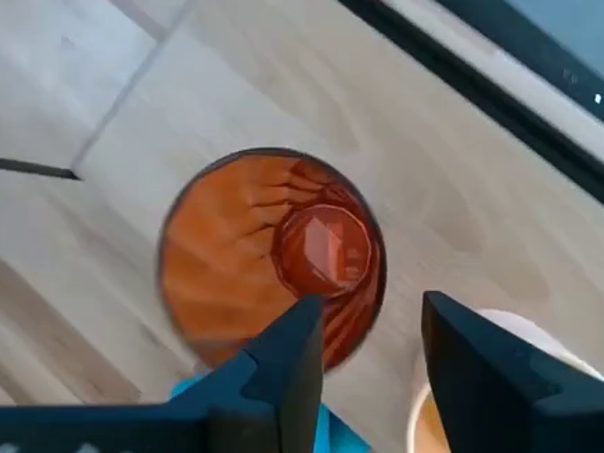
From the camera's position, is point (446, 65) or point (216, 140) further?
point (216, 140)

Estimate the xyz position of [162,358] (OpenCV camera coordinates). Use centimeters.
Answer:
(-10.8, 10.3, 35.8)

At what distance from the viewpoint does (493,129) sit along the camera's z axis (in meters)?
0.256

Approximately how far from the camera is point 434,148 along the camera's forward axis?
0.866 feet

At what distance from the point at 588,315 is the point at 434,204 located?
10.8 centimetres

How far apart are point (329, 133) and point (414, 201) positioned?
0.222 ft

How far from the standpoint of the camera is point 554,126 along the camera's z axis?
0.840ft

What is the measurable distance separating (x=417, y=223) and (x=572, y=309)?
10.1cm

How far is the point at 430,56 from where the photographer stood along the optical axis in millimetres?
268

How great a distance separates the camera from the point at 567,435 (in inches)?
1.92

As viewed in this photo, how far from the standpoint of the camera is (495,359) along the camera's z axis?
0.068m

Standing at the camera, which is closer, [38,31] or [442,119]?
[442,119]

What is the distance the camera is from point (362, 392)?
274 millimetres

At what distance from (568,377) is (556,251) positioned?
214 millimetres

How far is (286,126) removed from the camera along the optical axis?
11.28 inches

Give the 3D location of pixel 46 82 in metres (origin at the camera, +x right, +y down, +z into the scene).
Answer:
(-0.212, -0.120, 0.390)

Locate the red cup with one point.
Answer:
[272,268]

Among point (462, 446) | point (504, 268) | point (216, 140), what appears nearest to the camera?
point (462, 446)
